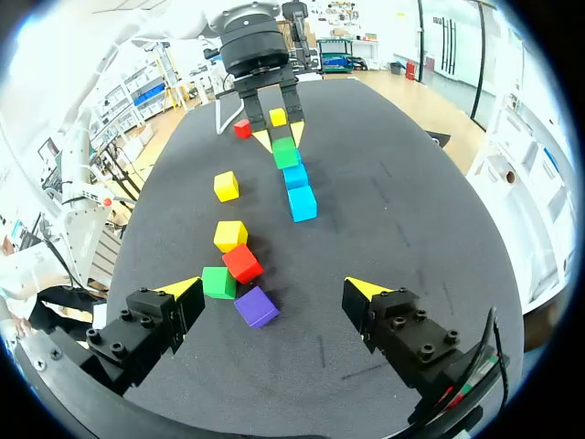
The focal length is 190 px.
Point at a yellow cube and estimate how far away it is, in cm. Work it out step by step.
Pixel: (226, 187)
Opposite edges: (214, 190), (237, 183)
Size in the image = sqrt((237 - 214)**2 + (190 - 183)**2) = 24 px
True size ~ 3.5 cm
Depth = focal length * true size / size in the image = 190 * 3.5 / 24 = 27.7 cm
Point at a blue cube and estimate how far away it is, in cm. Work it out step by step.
Pixel: (302, 197)
Opposite edges: (298, 187), (306, 218)
Size in the image = sqrt((306 - 298)**2 + (218 - 187)**2) = 32 px
True size ~ 4.0 cm
Depth = focal length * true size / size in the image = 190 * 4.0 / 32 = 23.8 cm
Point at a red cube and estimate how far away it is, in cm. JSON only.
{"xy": [244, 267], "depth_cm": 19.0}
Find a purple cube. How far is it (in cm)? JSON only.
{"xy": [254, 306], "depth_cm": 16.3}
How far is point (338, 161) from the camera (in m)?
0.304
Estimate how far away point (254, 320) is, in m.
0.155
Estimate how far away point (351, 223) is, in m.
0.232
